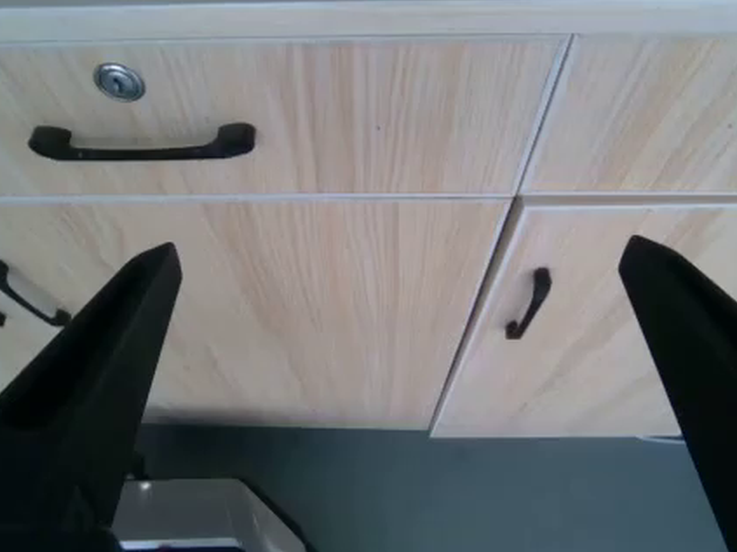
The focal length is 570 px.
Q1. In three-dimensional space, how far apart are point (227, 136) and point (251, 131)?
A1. ~0.014 m.

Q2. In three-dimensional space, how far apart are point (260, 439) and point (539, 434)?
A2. ~0.509 m.

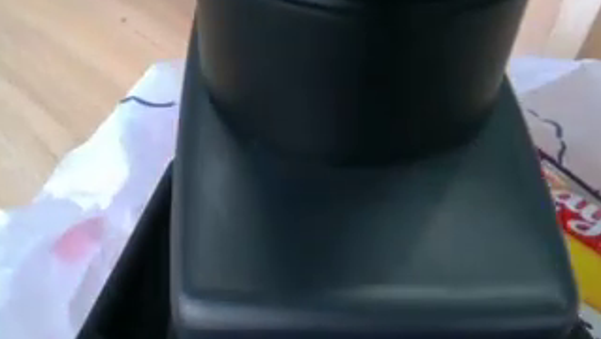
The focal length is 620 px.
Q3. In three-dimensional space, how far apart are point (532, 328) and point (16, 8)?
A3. ~0.462 m.

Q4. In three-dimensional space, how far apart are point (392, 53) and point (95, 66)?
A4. ~0.368 m.

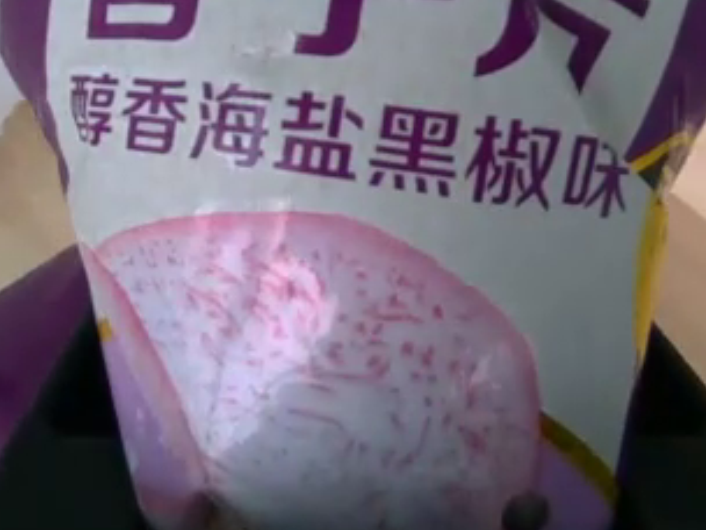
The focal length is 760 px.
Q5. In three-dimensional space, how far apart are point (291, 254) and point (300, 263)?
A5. ~0.001 m.

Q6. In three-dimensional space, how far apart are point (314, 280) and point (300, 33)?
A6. ~0.022 m.

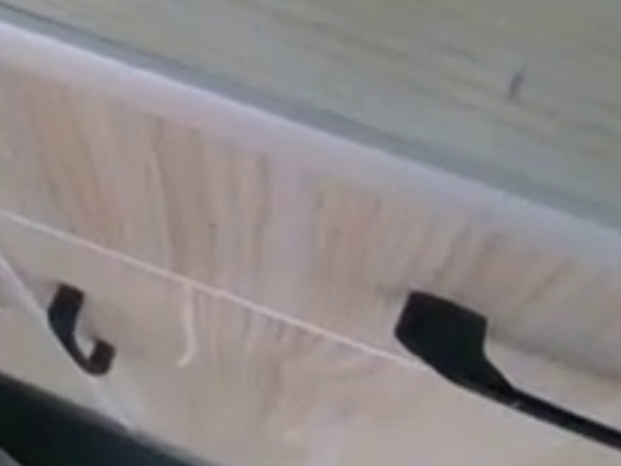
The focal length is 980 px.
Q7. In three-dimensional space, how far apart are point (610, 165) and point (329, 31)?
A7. ~0.061 m.

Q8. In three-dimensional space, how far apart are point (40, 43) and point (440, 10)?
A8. ~0.081 m.

